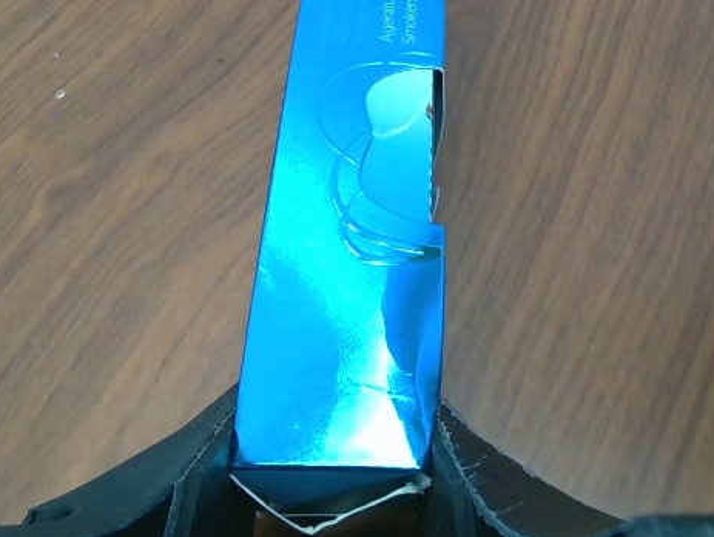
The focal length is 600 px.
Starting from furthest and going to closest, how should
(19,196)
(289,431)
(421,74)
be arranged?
(19,196) > (421,74) > (289,431)

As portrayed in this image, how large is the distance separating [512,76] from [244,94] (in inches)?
3.84

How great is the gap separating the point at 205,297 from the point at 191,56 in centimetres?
10.2

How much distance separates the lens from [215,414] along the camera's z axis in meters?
0.119

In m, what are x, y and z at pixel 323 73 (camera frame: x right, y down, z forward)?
(-0.008, -0.049, 0.153)

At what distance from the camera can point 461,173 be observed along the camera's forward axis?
20.0 cm

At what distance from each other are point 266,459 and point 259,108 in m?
0.142

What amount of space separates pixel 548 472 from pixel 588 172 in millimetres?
101

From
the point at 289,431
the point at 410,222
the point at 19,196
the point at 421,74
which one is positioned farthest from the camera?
the point at 19,196

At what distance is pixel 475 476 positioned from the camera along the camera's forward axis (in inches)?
3.44

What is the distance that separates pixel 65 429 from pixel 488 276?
0.411ft

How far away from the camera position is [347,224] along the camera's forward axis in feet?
0.430

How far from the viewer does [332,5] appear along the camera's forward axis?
6.52 inches

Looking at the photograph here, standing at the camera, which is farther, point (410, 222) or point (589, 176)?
point (589, 176)

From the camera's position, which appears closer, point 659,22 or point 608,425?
point 608,425

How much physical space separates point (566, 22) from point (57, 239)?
201mm

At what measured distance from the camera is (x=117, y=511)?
75mm

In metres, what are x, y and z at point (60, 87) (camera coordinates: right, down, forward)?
(-0.107, -0.065, 0.222)

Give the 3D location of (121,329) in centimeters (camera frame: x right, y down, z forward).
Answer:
(-6.8, 1.8, 17.3)

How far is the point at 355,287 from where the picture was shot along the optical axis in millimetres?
124

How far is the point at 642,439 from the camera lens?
15.4 centimetres

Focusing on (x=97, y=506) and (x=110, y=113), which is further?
(x=110, y=113)

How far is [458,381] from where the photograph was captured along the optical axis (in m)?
0.163
